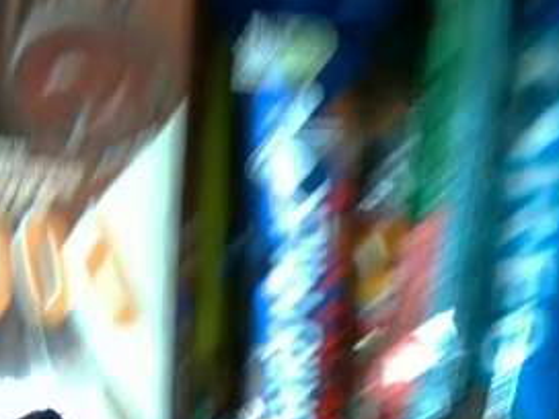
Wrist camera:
Depth reading at the surface at (103,233) (m)? Roughly is fine.
0.14
From the camera, how far is the surface at (292,354) (m)? Roughly is fine.
0.17
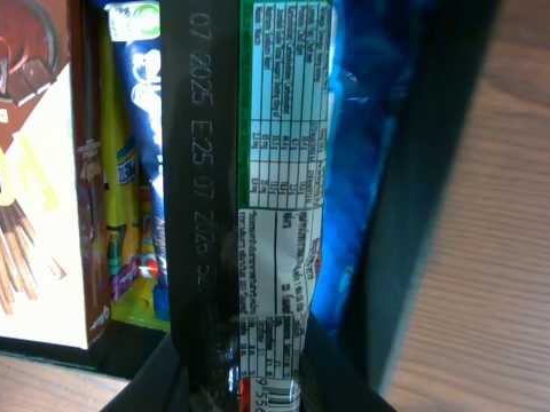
Depth reading at the surface at (305,41) (m)? Roughly is fine.
0.06
From the camera, how far is the surface at (531,295) (m)? Roughly is fine.
0.21
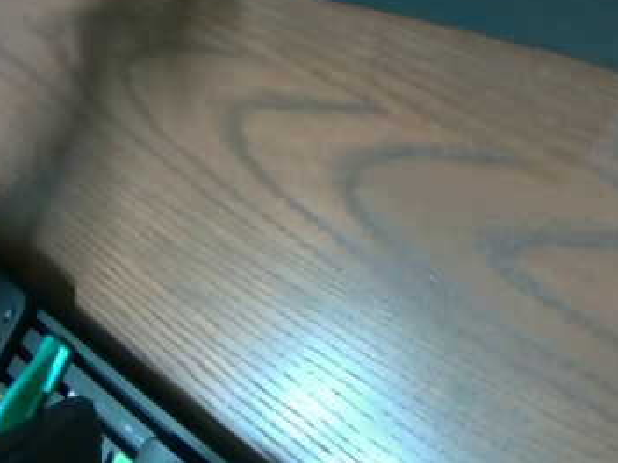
Depth reading at the surface at (515,292) (m)? Roughly is fine.
0.27
From the camera, how far is the surface at (90,439) (m)? Roughly is fine.
0.10
